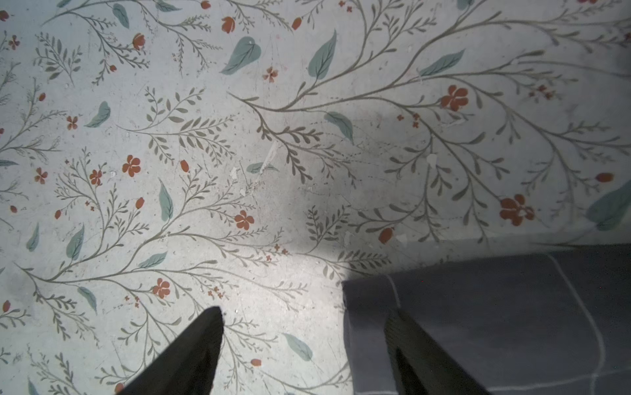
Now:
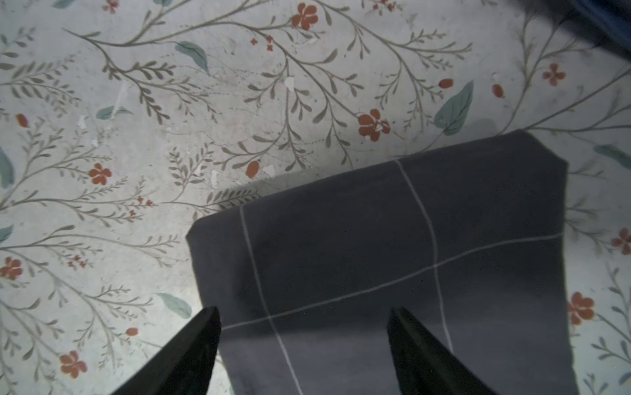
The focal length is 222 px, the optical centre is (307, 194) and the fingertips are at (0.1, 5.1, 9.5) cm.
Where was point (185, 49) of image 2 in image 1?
[333, 118]
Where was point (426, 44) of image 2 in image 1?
[585, 136]
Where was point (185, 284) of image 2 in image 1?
[309, 330]
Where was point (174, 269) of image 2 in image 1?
[300, 314]
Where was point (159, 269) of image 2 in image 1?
[286, 312]
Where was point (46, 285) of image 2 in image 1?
[188, 307]
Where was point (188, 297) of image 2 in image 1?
[310, 342]
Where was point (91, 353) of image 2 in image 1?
[218, 373]
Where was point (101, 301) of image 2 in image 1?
[232, 330]
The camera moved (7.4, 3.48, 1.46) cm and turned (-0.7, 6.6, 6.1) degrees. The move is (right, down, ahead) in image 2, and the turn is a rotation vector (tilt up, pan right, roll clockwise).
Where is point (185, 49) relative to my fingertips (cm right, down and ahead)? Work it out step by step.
In image 1: (333, 118)
Lens distortion: small
Corrected for the turn = (333, 118) rotated by (0.7, -6.6, -6.1) degrees = (299, 114)
Shift in x = 299 - 185 = 114 px
Pixels from centre = 299 - 307 = -8 px
Depth = (focal length * move right - pixels from centre * move ahead) / shift = (222 * 7.4 - (-8) * 1.46) / 114 = (1642.8 - (-11.68)) / 114 = 1654.48 / 114 = 14.5 cm
Right of the camera: about -8.0 cm
Down from the camera: about -8.9 cm
Offset = (right, down, depth) - fingertips = (-8.0, -8.9, 14.5) - (0.1, 5.1, 9.5) = (-8.1, -14.0, 5.0) cm
Between the fingers? no
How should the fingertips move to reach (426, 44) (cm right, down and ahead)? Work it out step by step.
In image 1: (585, 136)
Lens distortion: small
Corrected for the turn = (585, 136) rotated by (0.7, -6.6, -6.1) degrees = (522, 116)
Shift in x = 522 - 426 = 96 px
Pixels from centre = 522 - 307 = 215 px
Depth = (focal length * move right - pixels from centre * move ahead) / shift = (222 * 7.4 - 215 * 1.46) / 96 = (1642.8 - 313.9) / 96 = 1328.9 / 96 = 13.8 cm
Right of the camera: about 7.4 cm
Down from the camera: about -8.7 cm
Offset = (right, down, depth) - fingertips = (7.4, -8.7, 13.8) - (0.1, 5.1, 9.5) = (7.3, -13.8, 4.3) cm
Between the fingers? no
